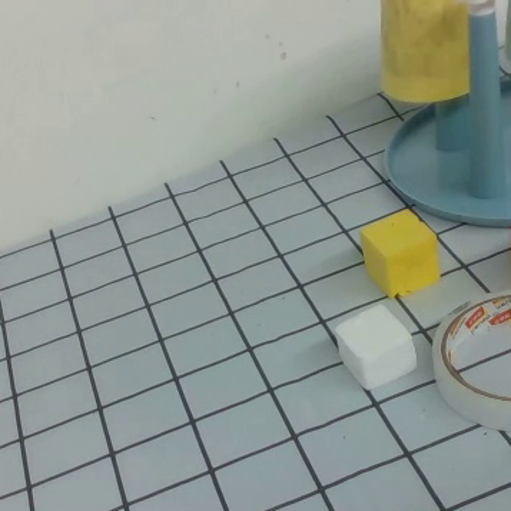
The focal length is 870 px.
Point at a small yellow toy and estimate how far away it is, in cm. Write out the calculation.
Position in the image: (398, 244)
Edges: (387, 218), (416, 290)
Span in pixels = √((416 − 387)² + (290 − 218)²) = 78 px
Actual span ≈ 4.8 cm
Distance = focal length × actual span / span in pixels = 870 × 4.8 / 78 = 53.5 cm
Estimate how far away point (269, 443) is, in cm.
47.4
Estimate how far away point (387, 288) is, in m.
0.541
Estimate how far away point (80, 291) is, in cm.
61.7
